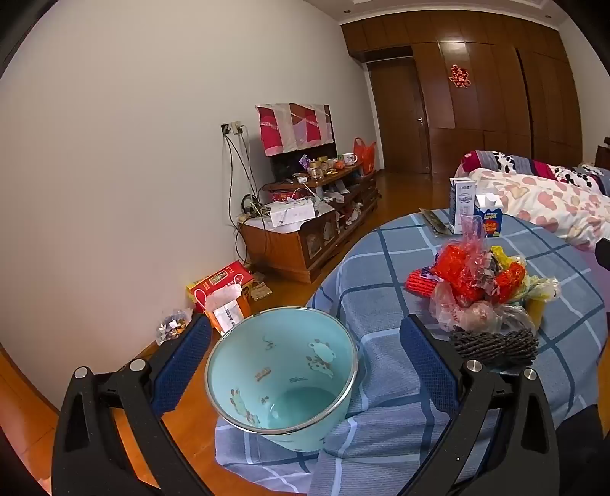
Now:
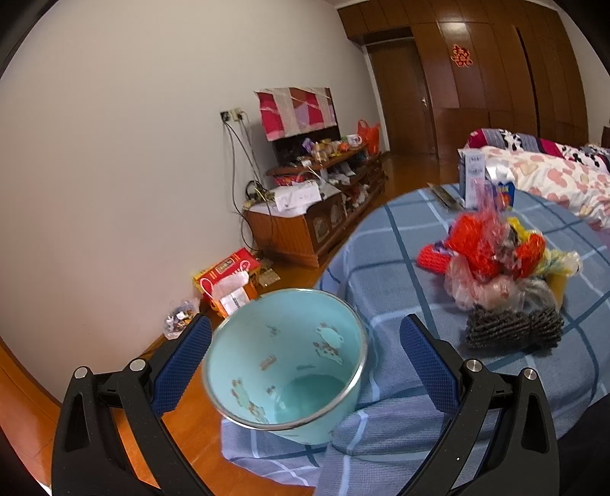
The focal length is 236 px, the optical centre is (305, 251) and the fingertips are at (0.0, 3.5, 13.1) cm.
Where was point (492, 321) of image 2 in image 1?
[469, 341]
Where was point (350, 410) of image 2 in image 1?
[340, 419]
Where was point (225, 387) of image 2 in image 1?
[225, 395]
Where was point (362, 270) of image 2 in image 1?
[354, 292]
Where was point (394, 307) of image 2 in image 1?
[382, 327]
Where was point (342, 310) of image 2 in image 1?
[335, 327]
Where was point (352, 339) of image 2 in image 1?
[343, 354]
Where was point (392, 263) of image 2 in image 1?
[382, 286]
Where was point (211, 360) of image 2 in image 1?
[212, 368]
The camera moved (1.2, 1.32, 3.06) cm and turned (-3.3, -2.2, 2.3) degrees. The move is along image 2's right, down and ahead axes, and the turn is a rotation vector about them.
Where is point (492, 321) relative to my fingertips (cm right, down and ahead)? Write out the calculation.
Same point in image 1: (469, 341)
Lens distortion: too large to triangulate
Depth ≈ 17.6 cm
Right of the camera ≈ 19.1 cm
Down from the camera ≈ 7.1 cm
Offset = (right, down, depth) − fingertips = (19.1, 7.1, 17.6) − (0.0, 3.5, 13.1) = (19.1, 3.6, 4.5) cm
Between the fingers? no
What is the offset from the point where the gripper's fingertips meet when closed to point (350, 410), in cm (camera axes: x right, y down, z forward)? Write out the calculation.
Same point in image 1: (340, 419)
Lens distortion: too large to triangulate
Depth ≈ 24.2 cm
Right of the camera ≈ 5.6 cm
Down from the camera ≈ 19.9 cm
Offset = (right, down, depth) − fingertips = (5.6, 19.9, 24.2) − (0.0, 3.5, 13.1) = (5.6, 16.4, 11.1) cm
Between the fingers? no
